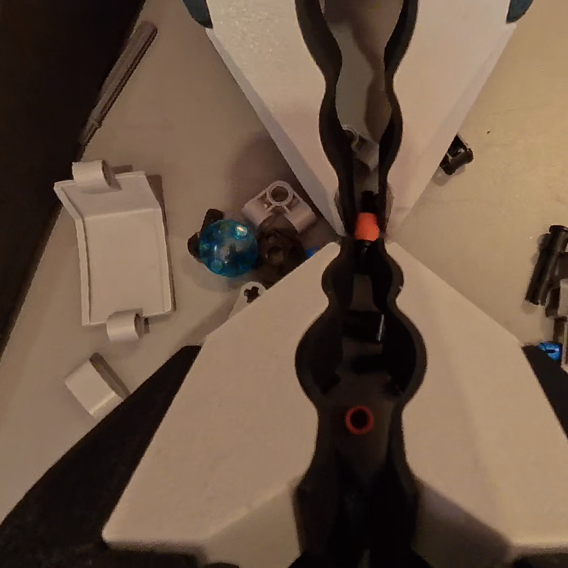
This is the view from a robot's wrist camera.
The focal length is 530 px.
Camera-to-pixel [199, 125] range? Use a full sentence.
=> From the lens, pixel [199, 125] is about 168 millimetres away.
Is the camera closer to pixel [8, 520] than to pixel [439, 8]? True or false?
=> True.
Pixel [177, 196] — depth? Use a full sentence.
=> The camera's distance to pixel [177, 196] comes out to 163 millimetres.
Pixel [30, 55] — depth? Use a full sentence.
=> From the viewpoint of this photo, pixel [30, 55] is 155 millimetres away.
